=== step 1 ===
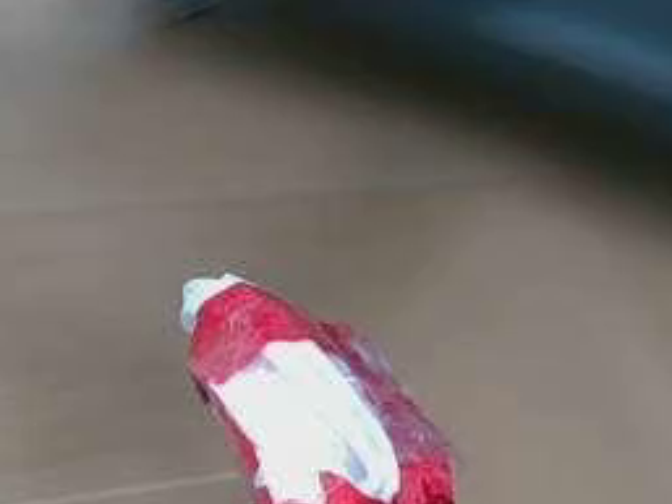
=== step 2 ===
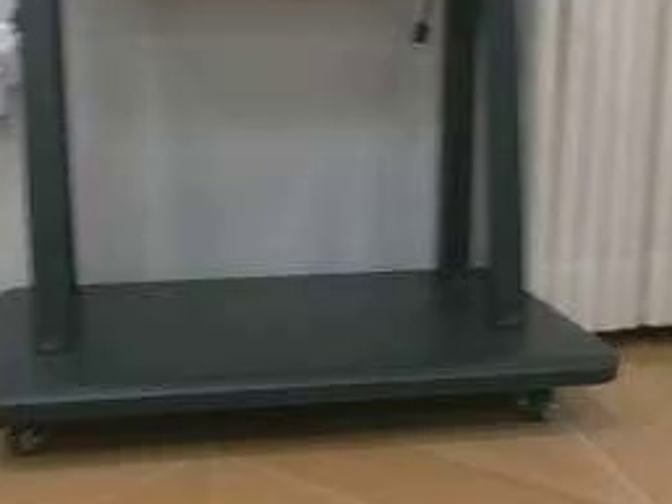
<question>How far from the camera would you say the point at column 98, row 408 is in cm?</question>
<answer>Approx. 99.9 centimetres</answer>
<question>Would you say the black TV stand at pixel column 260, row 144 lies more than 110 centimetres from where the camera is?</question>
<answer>Yes</answer>
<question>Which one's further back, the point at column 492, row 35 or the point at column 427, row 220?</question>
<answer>The point at column 427, row 220</answer>
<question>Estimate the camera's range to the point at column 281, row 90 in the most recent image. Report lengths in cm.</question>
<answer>Approx. 142.7 centimetres</answer>
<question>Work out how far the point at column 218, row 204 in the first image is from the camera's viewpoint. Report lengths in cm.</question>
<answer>Approx. 37.9 centimetres</answer>
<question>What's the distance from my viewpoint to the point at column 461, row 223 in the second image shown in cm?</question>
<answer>Approx. 138.6 centimetres</answer>
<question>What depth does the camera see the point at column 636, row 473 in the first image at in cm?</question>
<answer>Approx. 30.9 centimetres</answer>
